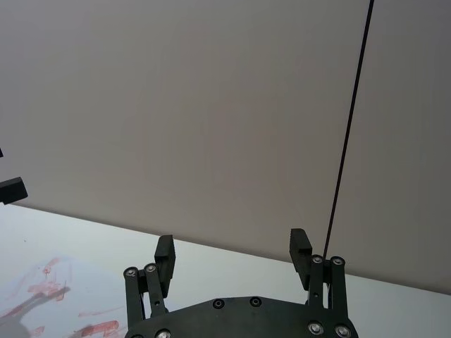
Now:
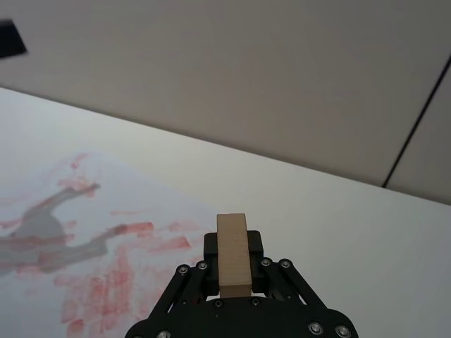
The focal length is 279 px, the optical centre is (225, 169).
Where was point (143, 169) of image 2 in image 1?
[111, 269]
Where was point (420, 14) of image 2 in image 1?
[309, 145]
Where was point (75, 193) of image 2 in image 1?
[45, 298]
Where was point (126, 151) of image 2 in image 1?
[96, 253]
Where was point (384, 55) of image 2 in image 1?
[294, 170]
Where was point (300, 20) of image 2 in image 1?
[233, 147]
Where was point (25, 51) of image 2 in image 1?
[26, 196]
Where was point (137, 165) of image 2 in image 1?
[105, 265]
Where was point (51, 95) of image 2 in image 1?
[28, 202]
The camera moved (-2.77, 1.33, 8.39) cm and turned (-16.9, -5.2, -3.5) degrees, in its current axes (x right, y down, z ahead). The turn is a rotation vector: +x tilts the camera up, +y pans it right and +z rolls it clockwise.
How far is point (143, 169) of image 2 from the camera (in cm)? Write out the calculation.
Same point in image 1: (111, 269)
Lens distortion: small
With the camera's turn undone = (111, 269) rotated by (16.9, 5.2, 3.5) degrees = (142, 175)
Disparity in y = 175 - 169 = 6 px, too small to triangulate
Depth ≈ 38.5 cm
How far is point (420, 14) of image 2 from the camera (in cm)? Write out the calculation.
Same point in image 1: (309, 145)
Lens distortion: small
With the camera's turn undone = (309, 145) rotated by (16.9, 5.2, 3.5) degrees = (349, 62)
Disparity in x = 349 - 420 = -71 px
Pixels from centre = 349 - 225 = 124 px
Depth = (focal length * move right - pixels from centre * move ahead) / disparity = (279 * (-2.77) - 124 * 8.39) / (-71) = (-772.83 - 1040.36) / (-71) = -1813.19 / (-71) = 25.5 cm
